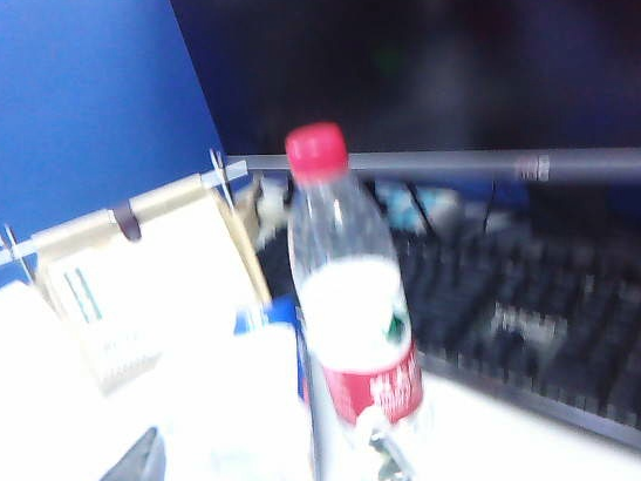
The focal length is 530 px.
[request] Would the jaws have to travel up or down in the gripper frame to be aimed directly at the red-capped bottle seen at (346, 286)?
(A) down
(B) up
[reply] A
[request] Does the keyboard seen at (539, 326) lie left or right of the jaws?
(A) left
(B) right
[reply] B
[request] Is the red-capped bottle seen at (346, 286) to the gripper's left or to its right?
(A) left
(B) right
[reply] B
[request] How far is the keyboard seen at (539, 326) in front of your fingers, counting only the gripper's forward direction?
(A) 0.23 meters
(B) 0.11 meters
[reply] A
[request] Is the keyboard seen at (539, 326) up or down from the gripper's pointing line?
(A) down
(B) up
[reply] A
